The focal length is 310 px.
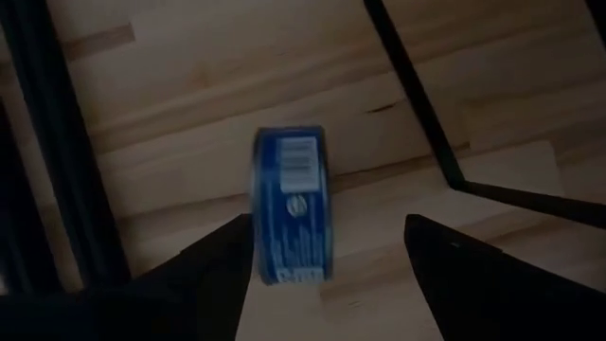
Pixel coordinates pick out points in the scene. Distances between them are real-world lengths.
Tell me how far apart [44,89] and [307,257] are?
21.1 cm

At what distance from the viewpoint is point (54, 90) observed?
203mm

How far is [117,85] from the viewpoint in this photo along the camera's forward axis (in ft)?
0.698

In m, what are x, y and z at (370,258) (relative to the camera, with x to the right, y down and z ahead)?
(0.044, 0.057, 0.205)

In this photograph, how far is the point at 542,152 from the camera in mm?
189

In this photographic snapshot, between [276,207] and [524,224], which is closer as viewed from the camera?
[276,207]

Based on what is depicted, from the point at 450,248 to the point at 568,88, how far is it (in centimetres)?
17.6

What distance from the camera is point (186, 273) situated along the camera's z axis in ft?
0.203

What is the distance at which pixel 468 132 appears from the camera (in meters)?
0.192

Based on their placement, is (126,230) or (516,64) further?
(126,230)

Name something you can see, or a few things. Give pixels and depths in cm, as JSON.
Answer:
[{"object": "blue tin", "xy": [290, 206], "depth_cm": 12.1}]

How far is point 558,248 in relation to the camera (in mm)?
193

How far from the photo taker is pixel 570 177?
188 millimetres

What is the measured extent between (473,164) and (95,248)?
0.256 metres

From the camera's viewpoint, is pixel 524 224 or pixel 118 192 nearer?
pixel 524 224

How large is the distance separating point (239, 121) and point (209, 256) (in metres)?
0.148

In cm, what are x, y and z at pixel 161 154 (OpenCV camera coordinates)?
(-10.0, -1.3, 21.4)

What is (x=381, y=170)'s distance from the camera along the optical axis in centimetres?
19.9
